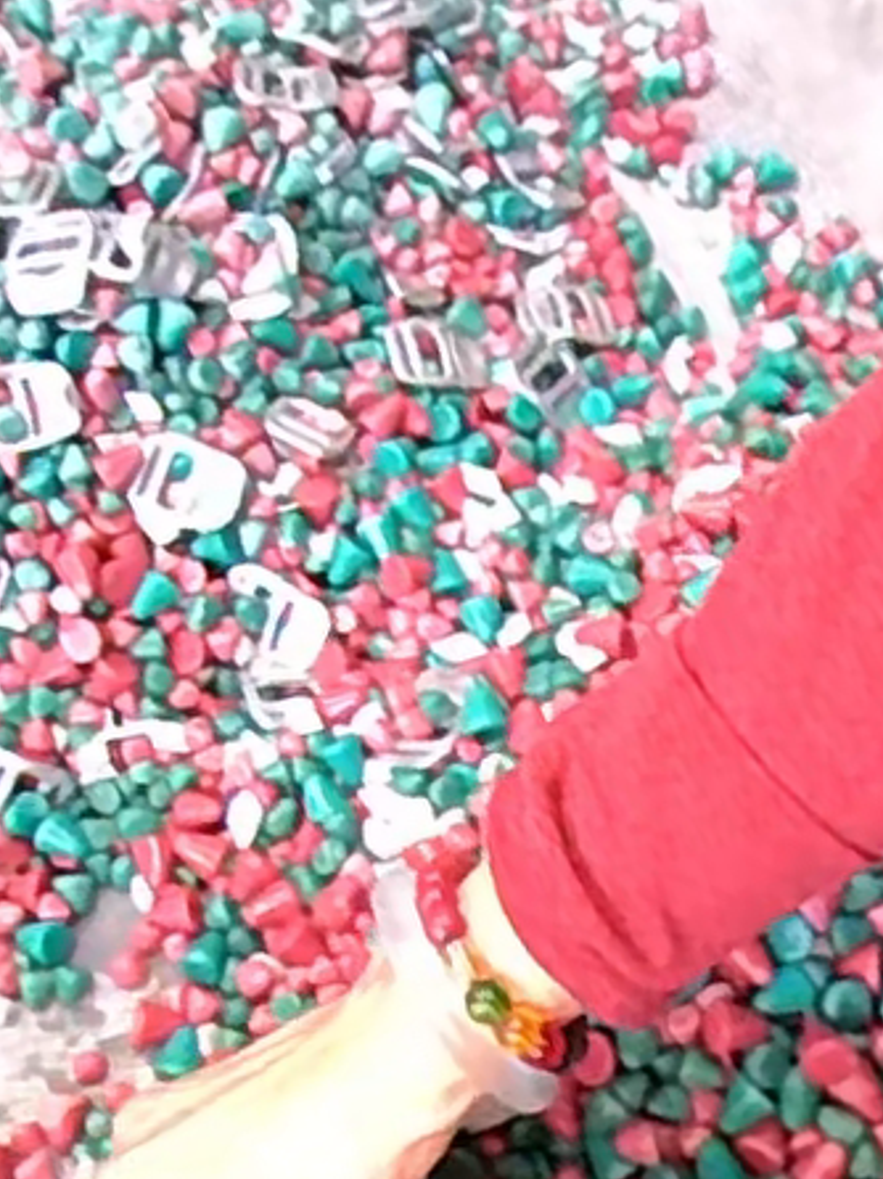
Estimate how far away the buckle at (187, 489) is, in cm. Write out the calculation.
Opposite edges: (128, 489), (247, 489)
Physical span ≈ 4.0 cm
Apparent span = 247 - 128 = 119 px
Focal length ≈ 1600 px
Distance from the camera = focal length × physical span / apparent span = 1600 × 4.0 / 119 = 53.8 cm
